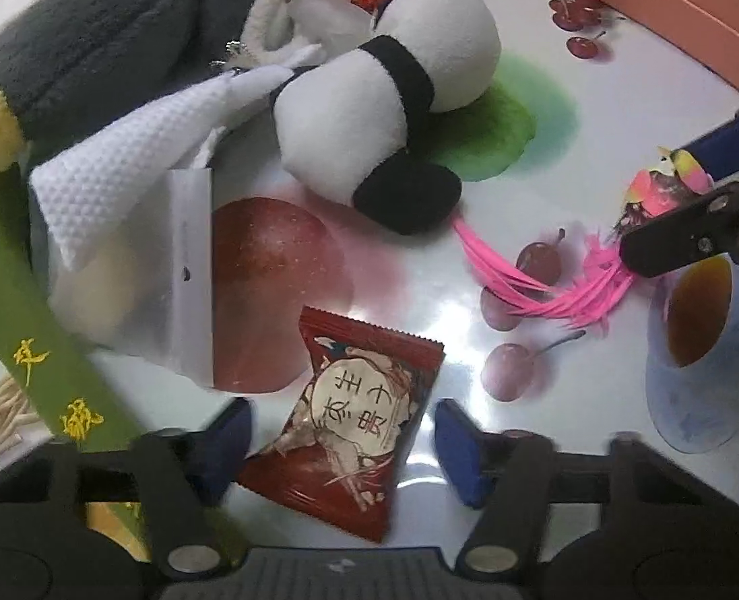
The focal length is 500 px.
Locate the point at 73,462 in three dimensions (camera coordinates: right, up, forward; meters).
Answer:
(-0.055, -0.031, 0.079)

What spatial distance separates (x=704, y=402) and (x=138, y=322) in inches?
8.93

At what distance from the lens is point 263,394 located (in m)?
0.185

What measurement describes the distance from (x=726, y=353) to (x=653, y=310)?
3.8 centimetres

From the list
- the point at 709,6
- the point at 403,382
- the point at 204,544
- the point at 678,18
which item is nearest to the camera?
the point at 204,544

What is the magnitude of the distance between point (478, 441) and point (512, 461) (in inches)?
0.68

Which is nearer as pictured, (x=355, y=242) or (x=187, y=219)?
(x=187, y=219)

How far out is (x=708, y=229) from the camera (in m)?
0.120

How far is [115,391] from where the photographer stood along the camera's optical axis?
0.634 feet

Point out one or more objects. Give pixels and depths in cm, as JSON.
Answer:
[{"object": "dark red snack packet", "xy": [345, 428], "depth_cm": 15.3}, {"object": "green padded stick", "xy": [3, 300], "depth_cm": 17.6}]

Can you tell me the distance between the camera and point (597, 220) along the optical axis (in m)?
0.191

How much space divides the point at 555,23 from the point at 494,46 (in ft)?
0.306

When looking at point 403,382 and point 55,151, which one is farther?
point 55,151

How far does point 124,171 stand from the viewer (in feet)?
0.523

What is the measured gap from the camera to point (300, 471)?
0.150m

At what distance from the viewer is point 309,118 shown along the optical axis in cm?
17.7

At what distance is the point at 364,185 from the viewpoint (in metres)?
0.183

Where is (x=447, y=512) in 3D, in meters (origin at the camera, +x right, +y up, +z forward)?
(0.027, -0.072, 0.159)
